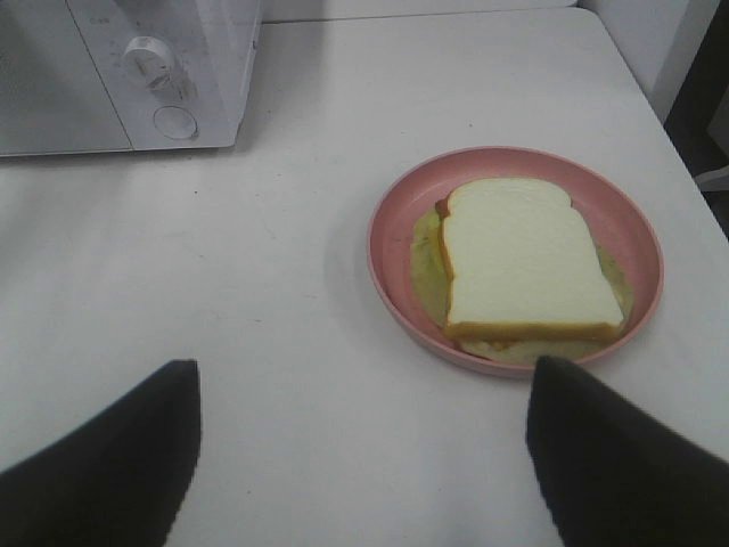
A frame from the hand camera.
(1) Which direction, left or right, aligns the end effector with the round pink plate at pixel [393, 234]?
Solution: Right
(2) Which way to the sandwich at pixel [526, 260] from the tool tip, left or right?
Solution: Right
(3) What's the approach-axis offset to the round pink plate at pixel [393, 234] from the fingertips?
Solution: Approximately 12.7 in
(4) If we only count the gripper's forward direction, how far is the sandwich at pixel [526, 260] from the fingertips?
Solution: Approximately 9.7 in
